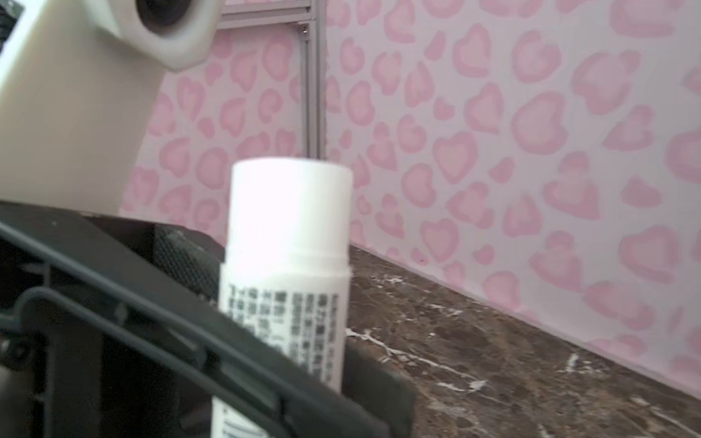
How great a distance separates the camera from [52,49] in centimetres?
8.9

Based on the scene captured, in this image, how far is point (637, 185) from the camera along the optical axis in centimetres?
57.1

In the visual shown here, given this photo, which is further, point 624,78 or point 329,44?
point 329,44

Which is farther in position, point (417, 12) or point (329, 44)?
point (329, 44)

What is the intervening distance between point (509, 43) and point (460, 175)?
172mm

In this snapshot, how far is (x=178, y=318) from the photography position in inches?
2.48

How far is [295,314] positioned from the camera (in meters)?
0.070

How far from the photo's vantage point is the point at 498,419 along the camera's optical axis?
483 millimetres

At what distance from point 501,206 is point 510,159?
6.3 centimetres

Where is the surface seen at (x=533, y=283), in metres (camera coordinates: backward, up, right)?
(-0.670, -0.094, 0.253)

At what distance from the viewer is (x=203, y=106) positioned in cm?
70.6

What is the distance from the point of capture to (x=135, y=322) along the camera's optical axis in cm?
6.5

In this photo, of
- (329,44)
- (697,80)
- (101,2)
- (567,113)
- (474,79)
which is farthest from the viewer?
(329,44)

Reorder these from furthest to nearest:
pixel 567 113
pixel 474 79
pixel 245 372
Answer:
1. pixel 474 79
2. pixel 567 113
3. pixel 245 372

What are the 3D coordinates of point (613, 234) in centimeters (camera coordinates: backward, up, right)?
(-59.5, -2.4, 30.8)

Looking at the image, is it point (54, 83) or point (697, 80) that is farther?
point (697, 80)

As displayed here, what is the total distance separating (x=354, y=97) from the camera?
81.5 cm

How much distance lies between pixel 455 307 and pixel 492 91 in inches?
11.40

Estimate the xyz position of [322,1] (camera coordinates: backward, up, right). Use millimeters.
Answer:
(-802, 357, -62)

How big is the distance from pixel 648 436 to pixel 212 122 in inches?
27.70

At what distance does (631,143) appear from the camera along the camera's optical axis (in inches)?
22.34

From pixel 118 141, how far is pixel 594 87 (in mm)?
586

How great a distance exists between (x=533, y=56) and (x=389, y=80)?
0.218 m
